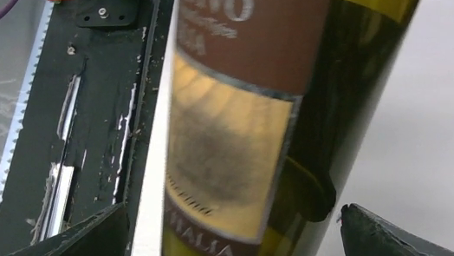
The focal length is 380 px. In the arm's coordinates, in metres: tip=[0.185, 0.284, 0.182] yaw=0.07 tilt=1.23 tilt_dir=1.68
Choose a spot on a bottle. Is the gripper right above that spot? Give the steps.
Bottle: at (291, 23)
Going straight down, the gripper lands at: (233, 210)
Gap right in the picture ≈ 0.021 m
Gap up in the picture ≈ 0.030 m
Picture right, in the arm's axes = (cos(yaw), sin(yaw)) = (cos(0.07), sin(0.07)) = (0.998, 0.070)
Picture up, in the arm's axes = (-sin(yaw), cos(yaw)) = (-0.070, 0.998)
Move = gap right × picture right + gap up × picture up = 0.021 × (0.998, 0.070) + 0.030 × (-0.070, 0.998) = (0.019, 0.031) m
New position = tip + move = (0.185, 0.284) + (0.019, 0.031) = (0.204, 0.315) m
Length of the move = √(0.019² + 0.031²) = 0.036 m
Lined up (within 0.02 m)? 0.036 ≥ 0.02, so no
